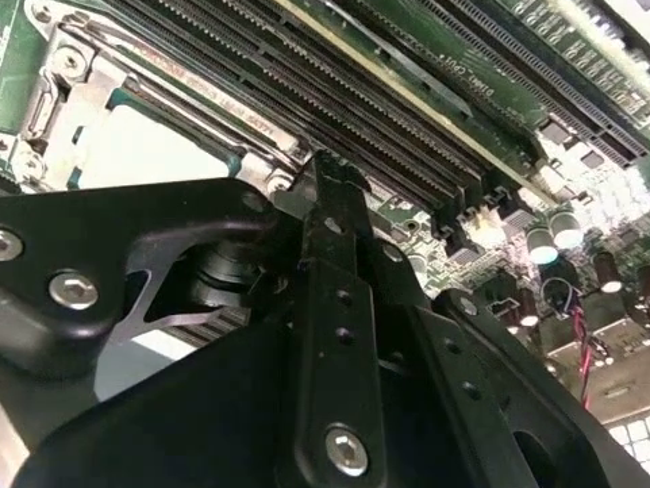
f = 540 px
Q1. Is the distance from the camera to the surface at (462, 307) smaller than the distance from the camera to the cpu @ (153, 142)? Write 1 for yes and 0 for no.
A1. 1

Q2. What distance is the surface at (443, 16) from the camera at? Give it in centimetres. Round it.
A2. Roughly 12 cm.

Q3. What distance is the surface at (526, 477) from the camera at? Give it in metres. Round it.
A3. Roughly 0.07 m.

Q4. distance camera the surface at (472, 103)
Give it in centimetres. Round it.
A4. Roughly 14 cm.

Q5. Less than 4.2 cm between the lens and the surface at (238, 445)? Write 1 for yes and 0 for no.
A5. 0

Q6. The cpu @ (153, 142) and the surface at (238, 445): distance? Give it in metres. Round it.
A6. Roughly 0.11 m.

